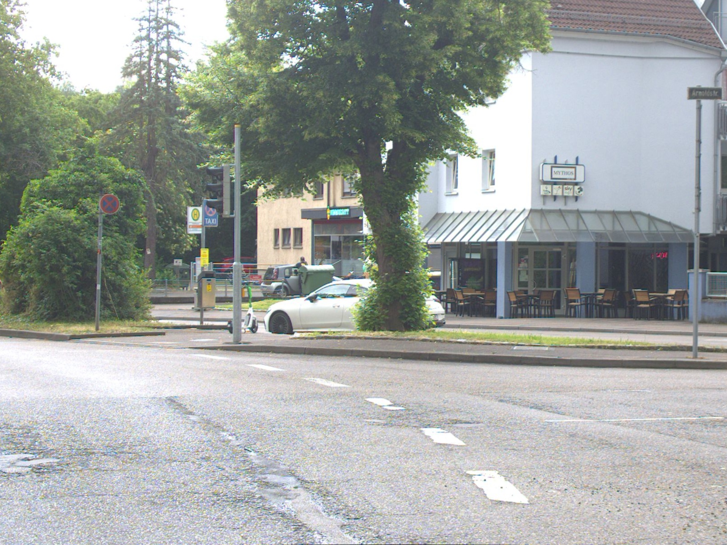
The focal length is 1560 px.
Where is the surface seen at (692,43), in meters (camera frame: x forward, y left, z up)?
(48.76, -10.33, 7.16)

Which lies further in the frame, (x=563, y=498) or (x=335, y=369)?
(x=335, y=369)

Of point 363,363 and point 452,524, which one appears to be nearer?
point 452,524

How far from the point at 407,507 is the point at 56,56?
73107 millimetres

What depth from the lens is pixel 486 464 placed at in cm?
1184

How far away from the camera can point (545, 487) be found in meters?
10.7

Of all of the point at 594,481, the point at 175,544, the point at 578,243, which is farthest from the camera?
the point at 578,243

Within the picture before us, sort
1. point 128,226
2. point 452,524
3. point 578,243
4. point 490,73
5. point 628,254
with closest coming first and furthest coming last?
point 452,524, point 490,73, point 128,226, point 578,243, point 628,254

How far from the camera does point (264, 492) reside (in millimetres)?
10234

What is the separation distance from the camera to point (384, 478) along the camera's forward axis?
1082 cm

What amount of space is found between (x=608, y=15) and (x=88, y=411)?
35.7 metres

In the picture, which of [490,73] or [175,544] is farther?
[490,73]

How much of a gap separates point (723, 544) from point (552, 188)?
1560 inches

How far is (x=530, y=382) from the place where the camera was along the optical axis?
66.5ft

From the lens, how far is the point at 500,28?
98.2 ft

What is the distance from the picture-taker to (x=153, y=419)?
14.9m

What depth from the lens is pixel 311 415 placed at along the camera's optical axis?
611 inches

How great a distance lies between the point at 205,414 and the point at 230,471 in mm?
4230

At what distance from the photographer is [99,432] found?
1377 cm

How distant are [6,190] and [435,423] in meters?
66.5

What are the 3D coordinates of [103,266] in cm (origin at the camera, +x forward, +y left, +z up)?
(3560, 592, 14)

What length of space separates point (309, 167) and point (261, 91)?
1.73 m

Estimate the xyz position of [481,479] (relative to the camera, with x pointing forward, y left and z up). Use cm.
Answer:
(1091, -83, -145)
